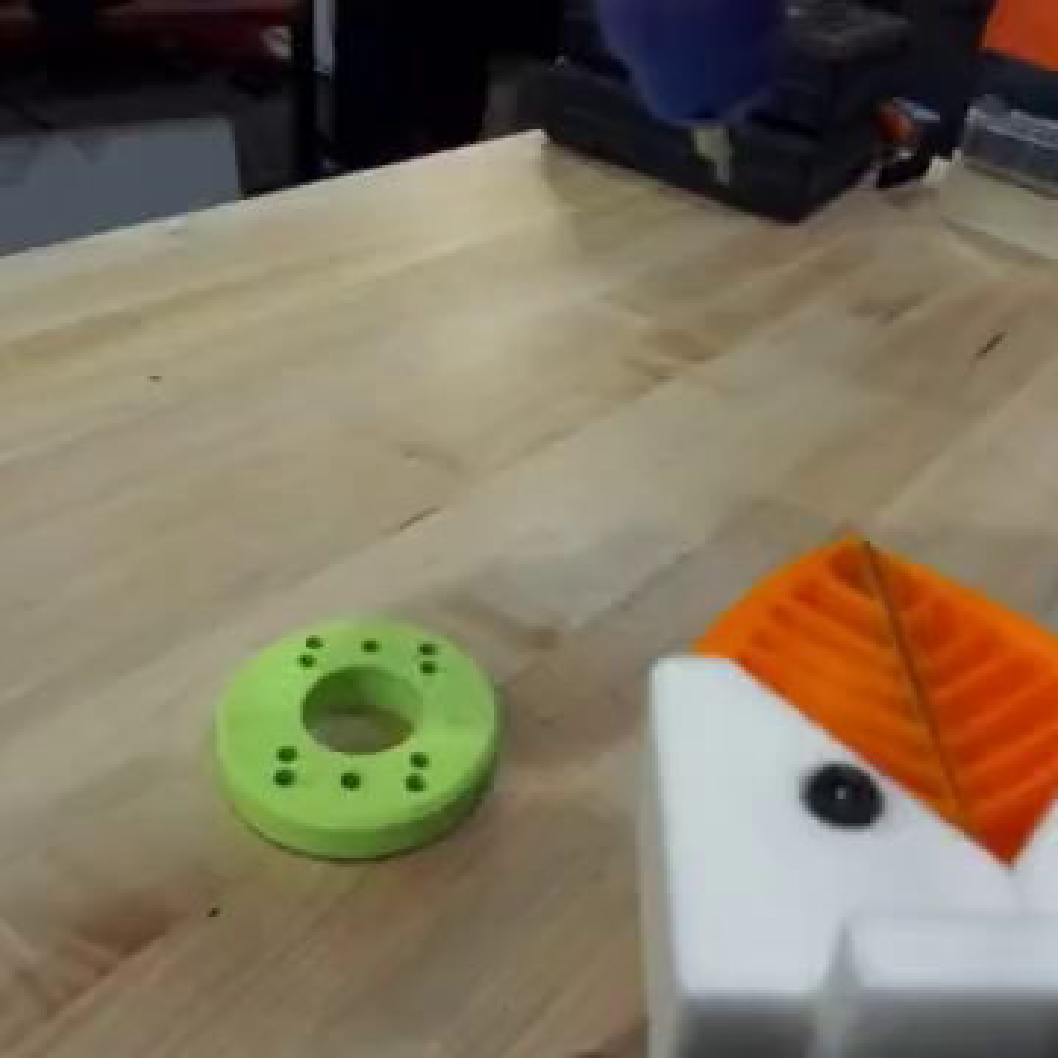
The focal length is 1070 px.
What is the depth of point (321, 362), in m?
0.55
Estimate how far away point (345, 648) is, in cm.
36.2
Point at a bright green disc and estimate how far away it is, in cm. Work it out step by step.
Pixel: (354, 794)
Edge pixels: (216, 740), (498, 740)
Size in the image = 498 - 216 = 282 px
Real size ~ 8.6 cm
Depth = focal length * real size / size in the image = 1070 * 8.6 / 282 = 32.6 cm
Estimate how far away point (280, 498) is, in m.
0.46
